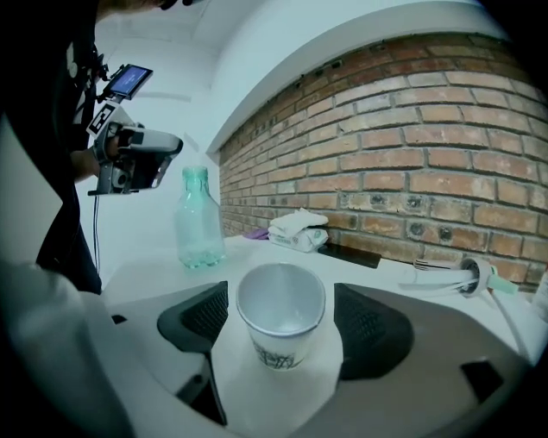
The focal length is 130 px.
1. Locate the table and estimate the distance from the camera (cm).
(x=255, y=252), 39.1 cm
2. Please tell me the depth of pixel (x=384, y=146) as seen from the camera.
25.7 cm.
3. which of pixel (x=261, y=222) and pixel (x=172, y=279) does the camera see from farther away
Pixel (x=261, y=222).
